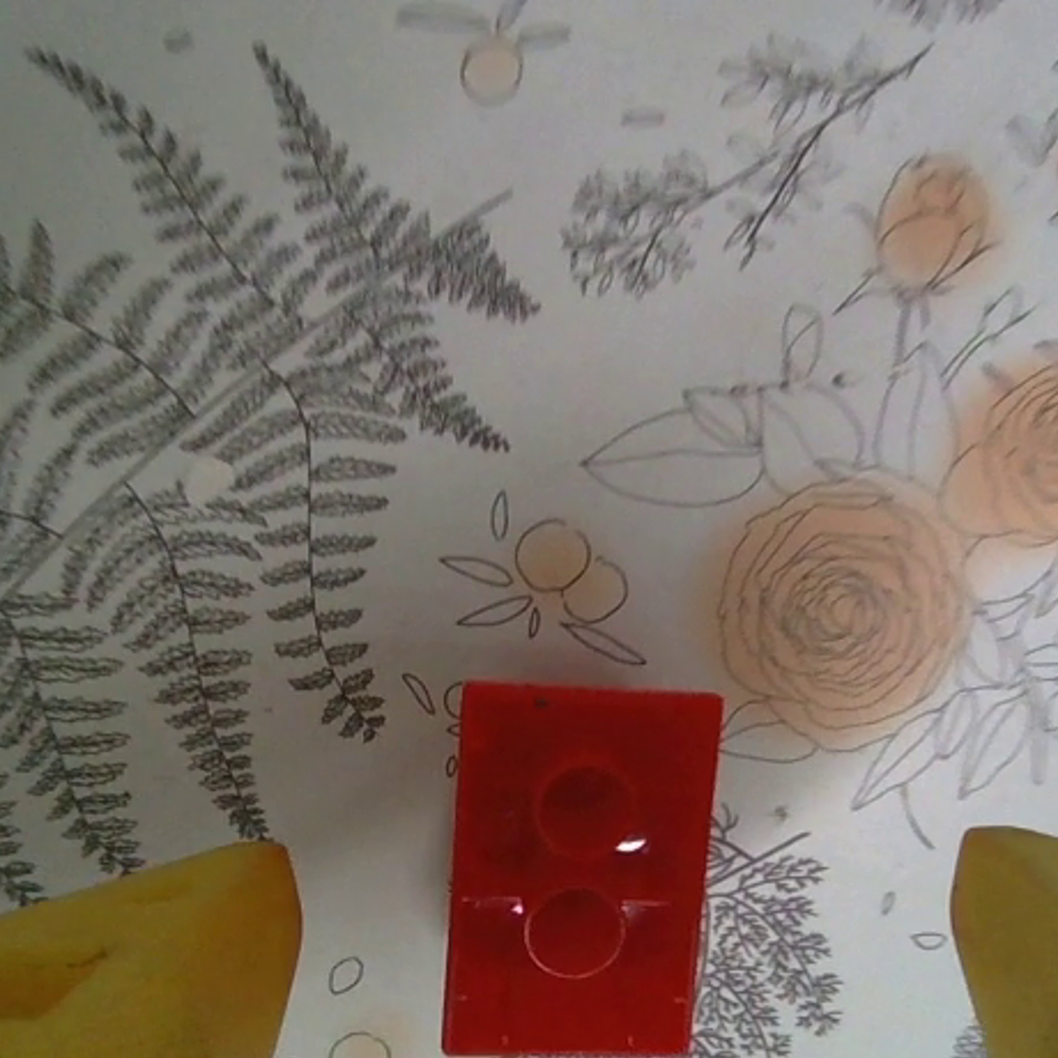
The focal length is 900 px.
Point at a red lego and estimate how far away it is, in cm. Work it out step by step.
Location: (583, 783)
Endpoints: (572, 1052), (592, 689)
Span in the image = sqrt((592 - 572)**2 + (1052 - 689)**2) = 364 px
Physical span ~ 4.6 cm
Depth = focal length * physical span / span in the image = 900 * 4.6 / 364 = 11.4 cm
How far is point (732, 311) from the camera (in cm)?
12.8
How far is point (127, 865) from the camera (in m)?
0.127
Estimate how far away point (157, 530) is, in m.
0.123
